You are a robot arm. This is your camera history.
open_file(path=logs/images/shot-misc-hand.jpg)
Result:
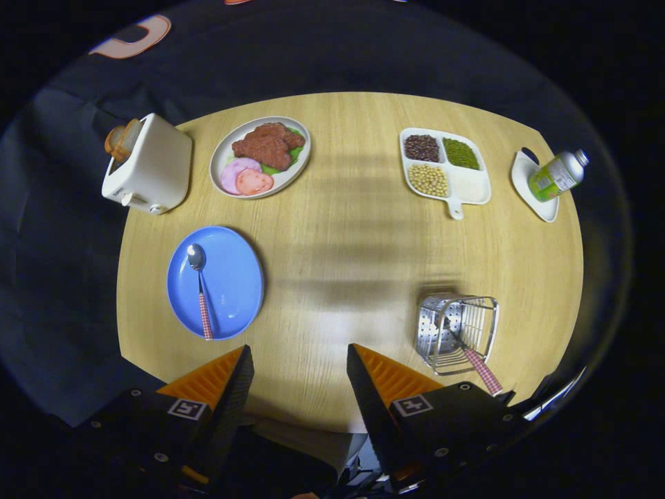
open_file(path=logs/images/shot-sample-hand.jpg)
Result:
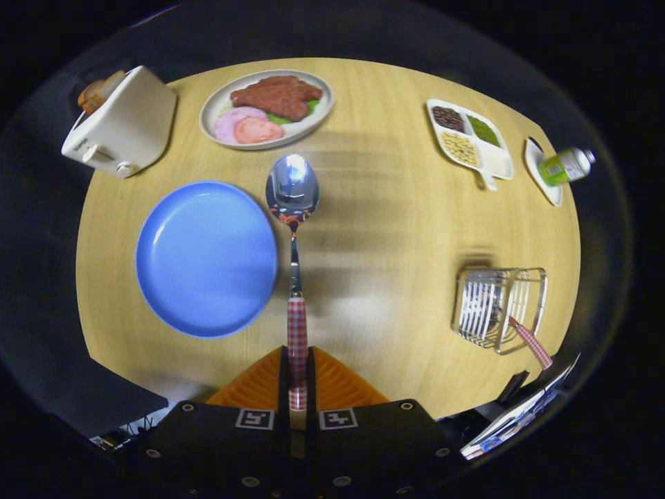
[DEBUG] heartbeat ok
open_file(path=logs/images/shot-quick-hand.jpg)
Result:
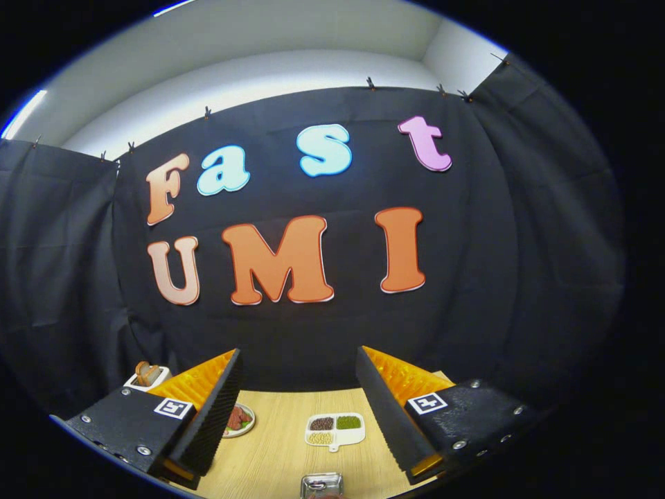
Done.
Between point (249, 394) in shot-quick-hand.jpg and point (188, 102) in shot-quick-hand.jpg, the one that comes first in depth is point (249, 394) in shot-quick-hand.jpg.
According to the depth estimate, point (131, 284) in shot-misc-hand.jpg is 38.3 centimetres from the camera.
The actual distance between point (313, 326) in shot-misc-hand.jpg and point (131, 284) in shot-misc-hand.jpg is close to 45.9 centimetres.
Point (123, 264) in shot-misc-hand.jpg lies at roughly 39.7 centimetres from the camera.
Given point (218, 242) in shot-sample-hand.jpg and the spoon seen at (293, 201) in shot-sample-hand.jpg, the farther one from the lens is point (218, 242) in shot-sample-hand.jpg.
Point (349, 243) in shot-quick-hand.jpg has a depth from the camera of 69.3 centimetres.
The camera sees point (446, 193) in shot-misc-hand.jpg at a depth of 31.2 centimetres.
